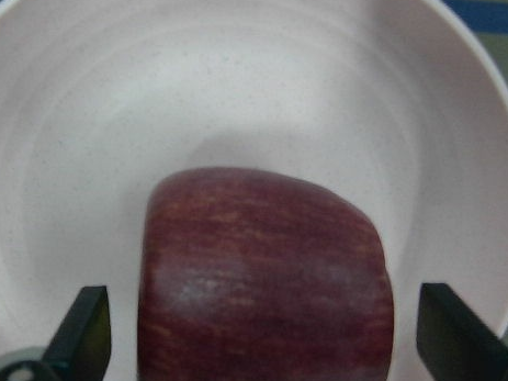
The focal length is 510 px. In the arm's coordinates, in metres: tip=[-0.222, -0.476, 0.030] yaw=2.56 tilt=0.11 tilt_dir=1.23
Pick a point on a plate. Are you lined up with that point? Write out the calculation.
Plate: at (180, 45)
Where the gripper would land: (261, 299)
Error right in the picture ~ -0.024 m
Error up in the picture ~ 0.075 m
Picture right, in the arm's axes = (cos(yaw), sin(yaw)) = (cos(2.56), sin(2.56)) = (-0.836, 0.549)
Picture up, in the arm's axes = (-sin(yaw), cos(yaw)) = (-0.549, -0.836)
Move = error right * picture right + error up * picture up = -0.024 * (-0.836, 0.549) + 0.075 * (-0.549, -0.836) = (-0.021, -0.076) m
New position = tip + move = (-0.222, -0.476) + (-0.021, -0.076) = (-0.243, -0.552) m
Distance to move = sqrt((-0.021)**2 + (-0.076)**2) = 0.079 m
Lined up (within 0.02 m)? 0.079 >= 0.02, so no
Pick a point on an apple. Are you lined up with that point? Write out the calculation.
Apple: at (266, 305)
Where the gripper would land: (261, 299)
Error right in the picture ~ -0.002 m
Error up in the picture ~ 0.024 m
Picture right, in the arm's axes = (cos(yaw), sin(yaw)) = (cos(2.56), sin(2.56)) = (-0.836, 0.549)
Picture up, in the arm's axes = (-sin(yaw), cos(yaw)) = (-0.549, -0.836)
Move = error right * picture right + error up * picture up = -0.002 * (-0.836, 0.549) + 0.024 * (-0.549, -0.836) = (-0.012, -0.021) m
New position = tip + move = (-0.222, -0.476) + (-0.012, -0.021) = (-0.234, -0.497) m
Distance to move = sqrt((-0.012)**2 + (-0.021)**2) = 0.024 m
Lined up (within 0.02 m)? 0.024 >= 0.02, so no
